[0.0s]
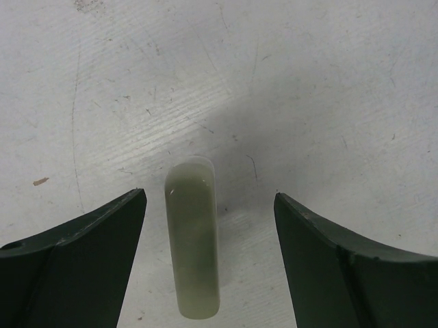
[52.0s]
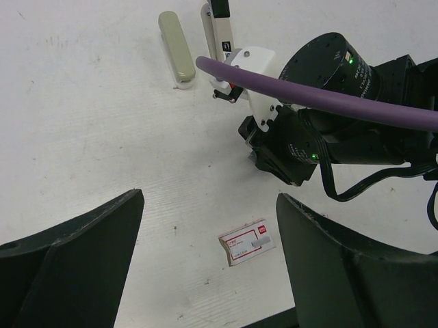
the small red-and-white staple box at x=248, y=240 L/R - right
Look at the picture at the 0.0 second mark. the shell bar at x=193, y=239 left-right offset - left 0.9 cm
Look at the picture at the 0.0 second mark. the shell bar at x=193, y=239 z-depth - 15.4 cm
